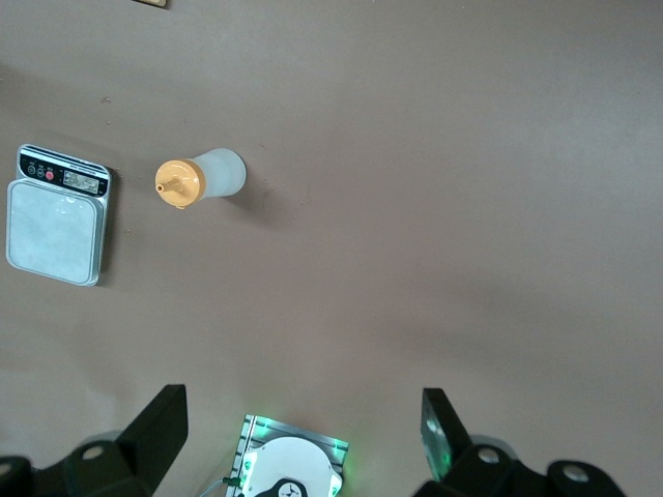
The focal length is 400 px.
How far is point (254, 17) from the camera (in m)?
0.548
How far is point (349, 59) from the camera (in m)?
0.552
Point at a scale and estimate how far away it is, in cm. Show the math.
Position in the image: (58, 192)
Opposite edges: (48, 275), (63, 154)
Size in the image = √((63 - 48)² + (275 - 154)²) = 122 px
Actual size ≈ 19.6 cm
Depth = focal length × actual size / size in the image = 400 × 19.6 / 122 = 64.3 cm
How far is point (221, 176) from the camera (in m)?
0.514
